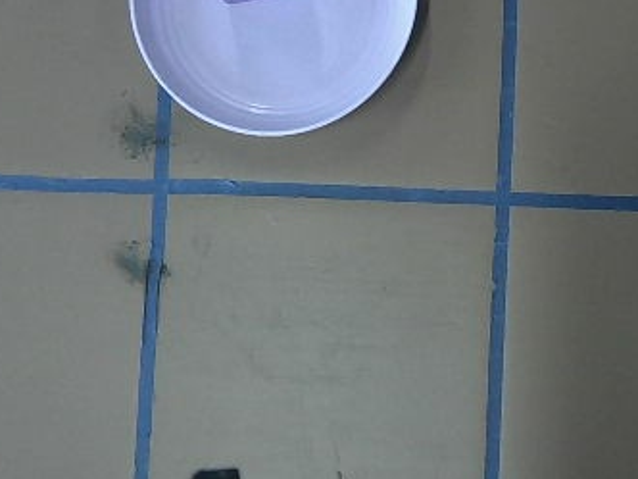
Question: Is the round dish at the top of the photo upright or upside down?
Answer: Upright

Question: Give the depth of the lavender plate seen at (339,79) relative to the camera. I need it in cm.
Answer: 61.3 centimeters

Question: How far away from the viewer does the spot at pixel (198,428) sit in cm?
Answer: 64.3 centimeters

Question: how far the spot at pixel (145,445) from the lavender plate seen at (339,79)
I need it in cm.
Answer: 28.6 centimeters

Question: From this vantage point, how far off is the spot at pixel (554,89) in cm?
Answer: 59.3 centimeters

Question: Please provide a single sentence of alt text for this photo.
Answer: A pale lavender dish rests on a brownish surface marked with a grid of blue tape.

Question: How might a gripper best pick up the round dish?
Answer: It should grasp the dish by its rim and keep it level so that nothing inside slides out.

